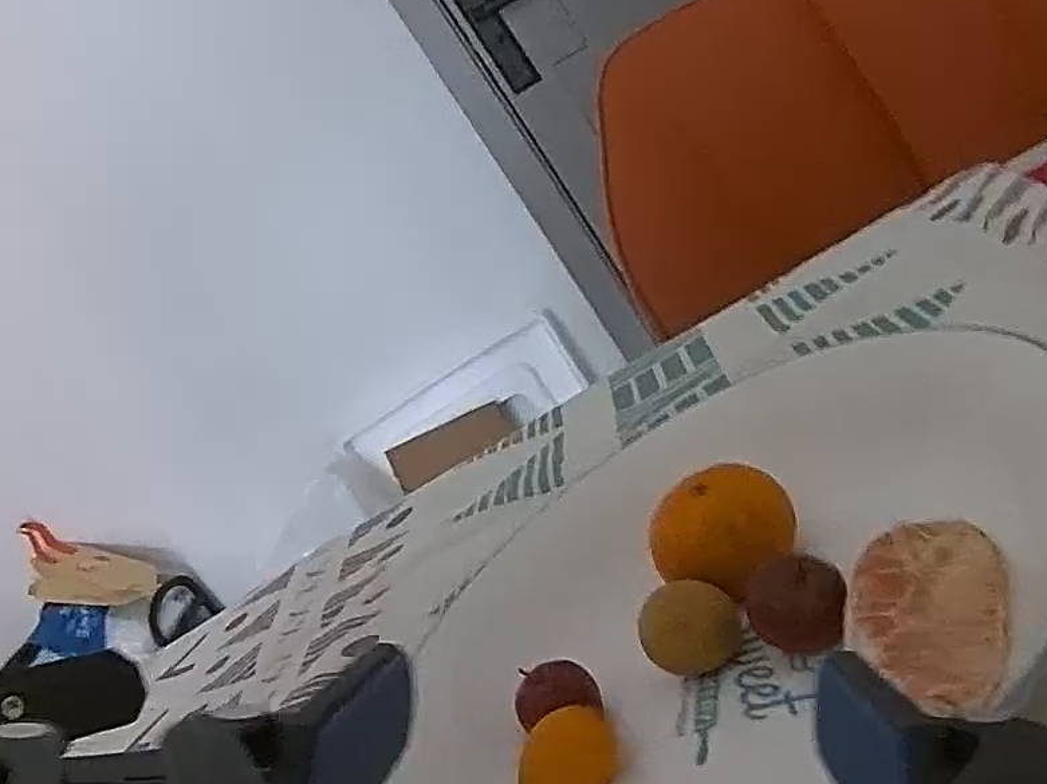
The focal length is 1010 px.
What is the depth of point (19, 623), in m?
2.011
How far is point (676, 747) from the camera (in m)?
0.248
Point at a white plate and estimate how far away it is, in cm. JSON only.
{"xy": [984, 428], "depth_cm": 25.1}
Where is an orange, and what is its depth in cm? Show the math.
Position in the image: (724, 517)
Edge pixels: (667, 581), (774, 479)
Size in pixels = √((774 − 667)² + (581 − 479)²) = 148 px
Actual size ≈ 4.2 cm
Depth = focal length × actual size ÷ size in pixels = 1010 × 4.2 ÷ 148 = 28.7 cm
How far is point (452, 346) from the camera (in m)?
1.807
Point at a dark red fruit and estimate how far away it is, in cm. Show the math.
Position in the image: (552, 688)
Edge pixels: (515, 704), (593, 679)
Size in pixels = √((593 − 515)² + (704 − 679)²) = 82 px
Actual size ≈ 2.3 cm
Depth = focal length × actual size ÷ size in pixels = 1010 × 2.3 ÷ 82 = 28.3 cm
